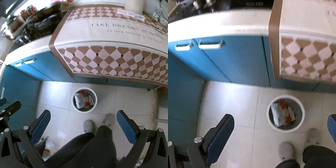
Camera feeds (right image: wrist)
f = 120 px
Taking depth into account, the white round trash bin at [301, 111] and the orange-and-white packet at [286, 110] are 13 centimetres apart.
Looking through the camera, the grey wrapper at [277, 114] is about 75 centimetres away.
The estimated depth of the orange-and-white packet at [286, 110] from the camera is 83 centimetres.
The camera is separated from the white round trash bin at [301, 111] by 73 centimetres.
